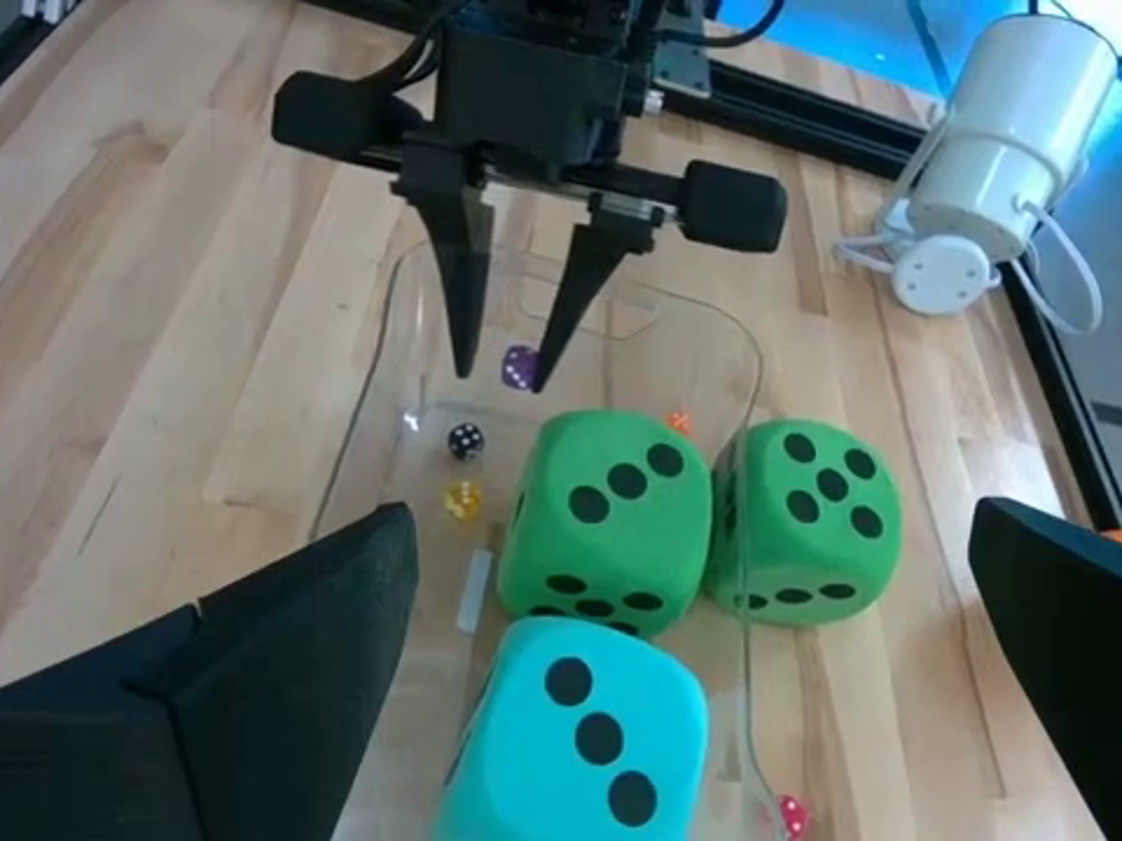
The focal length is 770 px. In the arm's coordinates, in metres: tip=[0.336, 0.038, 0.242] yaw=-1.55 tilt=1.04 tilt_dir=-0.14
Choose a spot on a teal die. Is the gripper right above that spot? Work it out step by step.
Teal die: pixel (578, 769)
Spot straight below the gripper: (535, 801)
Error right in the picture ≈ 0.013 m
Error up in the picture ≈ 0.011 m
Picture right, in the arm's axes = (cos(yaw), sin(yaw)) = (cos(-1.55), sin(-1.55)) = (0.021, -1.000)
Picture up, in the arm's axes = (-sin(yaw), cos(yaw)) = (1.000, 0.021)
Move = error right × picture right + error up × picture up = 0.013 × (0.021, -1.000) + 0.011 × (1.000, 0.021) = (0.011, -0.013) m
Goal = tip + move = (0.336, 0.038) + (0.011, -0.013) = (0.347, 0.025) m
Length of the move = √(0.011² + (-0.013)²) = 0.017 m
Lined up (within 0.02 m)? 0.017 < 0.02, so yes
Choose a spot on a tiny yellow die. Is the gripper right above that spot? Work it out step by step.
Tiny yellow die: pixel (463, 494)
Spot straight below the gripper: (535, 801)
Error right in the picture ≈ -0.038 m
Error up in the picture ≈ 0.154 m
Picture right, in the arm's axes = (cos(yaw), sin(yaw)) = (cos(-1.55), sin(-1.55)) = (0.021, -1.000)
Picture up, in the arm's axes = (-sin(yaw), cos(yaw)) = (1.000, 0.021)
Move = error right × picture right + error up × picture up = -0.038 × (0.021, -1.000) + 0.154 × (1.000, 0.021) = (0.153, 0.041) m
Goal = tip + move = (0.336, 0.038) + (0.153, 0.041) = (0.489, 0.079) m
Length of the move = √(0.153² + 0.041²) = 0.158 m
Lined up (within 0.02 m)? 0.158 ≥ 0.02, so no
